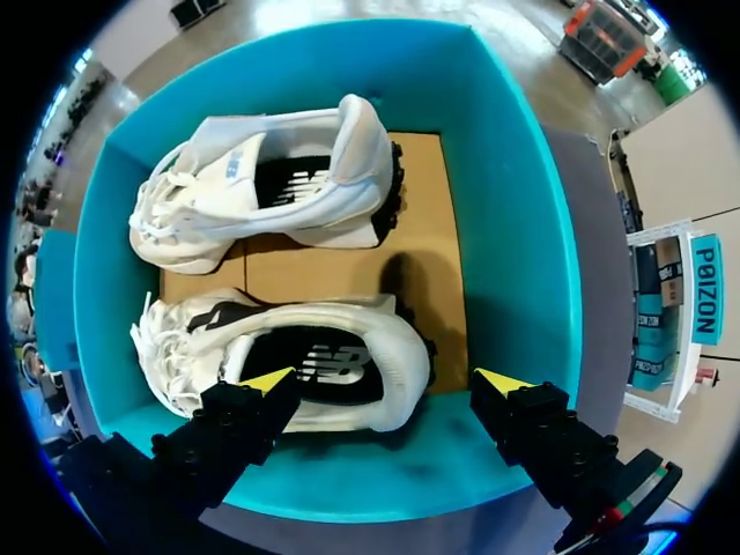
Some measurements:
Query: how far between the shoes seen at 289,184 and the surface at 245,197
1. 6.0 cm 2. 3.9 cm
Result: 1
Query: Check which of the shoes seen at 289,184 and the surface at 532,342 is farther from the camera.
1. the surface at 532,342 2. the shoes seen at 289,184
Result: 2
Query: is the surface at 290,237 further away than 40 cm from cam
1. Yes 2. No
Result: 2
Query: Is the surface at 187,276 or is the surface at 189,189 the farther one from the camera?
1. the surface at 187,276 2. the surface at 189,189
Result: 1
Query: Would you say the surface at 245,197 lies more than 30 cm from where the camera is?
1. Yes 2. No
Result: 2
